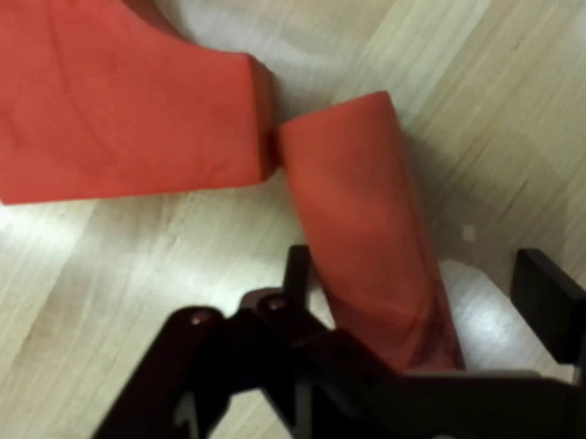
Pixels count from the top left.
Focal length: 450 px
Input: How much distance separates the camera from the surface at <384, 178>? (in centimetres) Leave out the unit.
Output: 12.6
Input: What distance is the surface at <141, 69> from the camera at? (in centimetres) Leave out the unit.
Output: 12.2
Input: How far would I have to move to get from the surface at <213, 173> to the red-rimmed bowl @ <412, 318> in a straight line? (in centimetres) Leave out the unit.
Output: not visible
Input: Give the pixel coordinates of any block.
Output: <362, 226>
